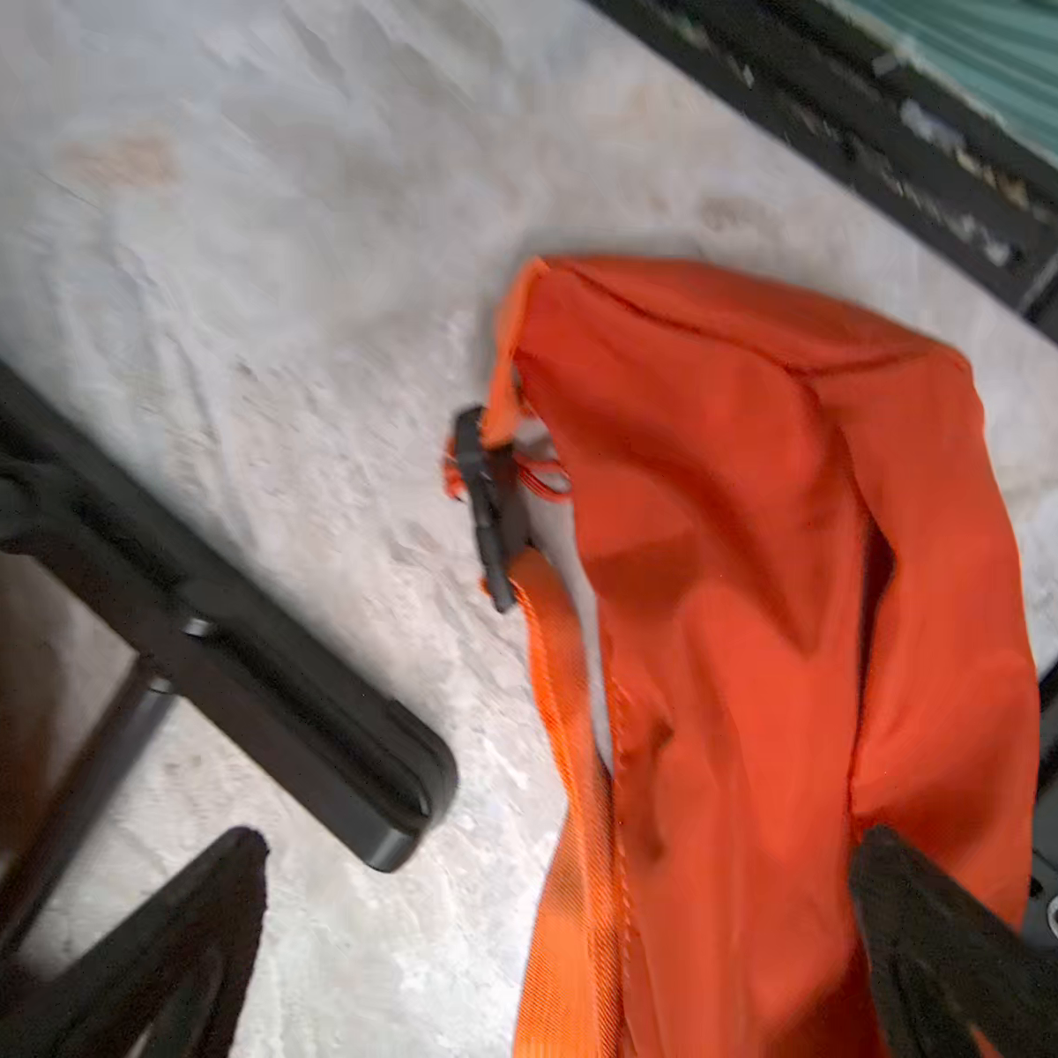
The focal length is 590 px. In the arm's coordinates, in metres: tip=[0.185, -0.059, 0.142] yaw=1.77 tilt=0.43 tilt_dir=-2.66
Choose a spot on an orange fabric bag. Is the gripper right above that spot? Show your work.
Orange fabric bag: at (799, 556)
Where the gripper would land: (594, 641)
Error right in the picture ≈ 0.061 m
Error up in the picture ≈ 0.038 m
Picture right, in the arm's axes = (cos(yaw), sin(yaw)) = (cos(1.77), sin(1.77)) = (-0.198, 0.980)
Picture up, in the arm's axes = (-sin(yaw), cos(yaw)) = (-0.980, -0.198)
Move = error right × picture right + error up × picture up = 0.061 × (-0.198, 0.980) + 0.038 × (-0.980, -0.198) = (-0.049, 0.052) m
New position = tip + move = (0.185, -0.059) + (-0.049, 0.052) = (0.136, -0.007) m
Distance to move = √((-0.049)² + 0.052²) = 0.071 m
Lined up (within 0.02 m)? 0.071 ≥ 0.02, so no
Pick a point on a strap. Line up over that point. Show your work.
Strap: at (569, 1001)
Where the gripper would land: (594, 641)
Error right in the picture ≈ -0.008 m
Error up in the picture ≈ -0.130 m
Picture right, in the arm's axes = (cos(yaw), sin(yaw)) = (cos(1.77), sin(1.77)) = (-0.198, 0.980)
Picture up, in the arm's axes = (-sin(yaw), cos(yaw)) = (-0.980, -0.198)
Move = error right × picture right + error up × picture up = -0.008 × (-0.198, 0.980) + (-0.130) × (-0.980, -0.198) = (0.129, 0.018) m
New position = tip + move = (0.185, -0.059) + (0.129, 0.018) = (0.314, -0.041) m
Distance to move = √(0.129² + 0.018²) = 0.130 m
Already lined up (within 0.02 m)? 0.130 ≥ 0.02, so no
